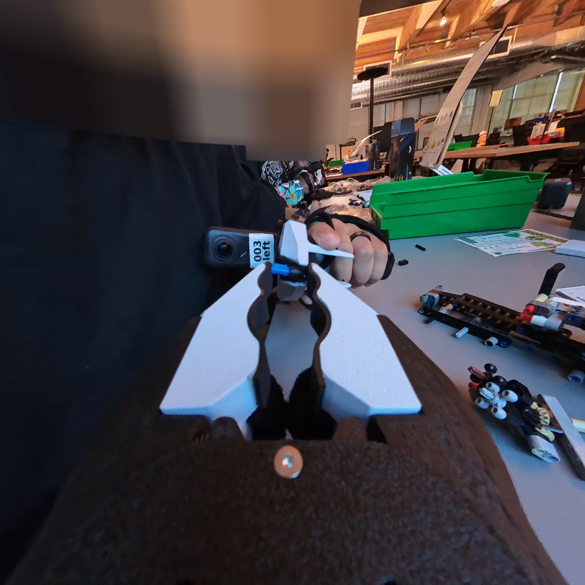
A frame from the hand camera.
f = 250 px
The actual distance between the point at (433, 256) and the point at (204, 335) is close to 46.2 centimeters.
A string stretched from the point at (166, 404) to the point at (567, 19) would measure 840.7 centimeters.
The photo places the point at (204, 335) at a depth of 8.6 centimeters.
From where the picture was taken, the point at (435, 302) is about 28.1 centimeters away.
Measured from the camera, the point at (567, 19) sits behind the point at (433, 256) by 405.5 centimeters.
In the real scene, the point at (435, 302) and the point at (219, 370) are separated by 27.9 centimeters, point to point.
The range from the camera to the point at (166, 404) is 6.4 centimeters.
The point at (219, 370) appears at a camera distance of 7.3 centimeters.
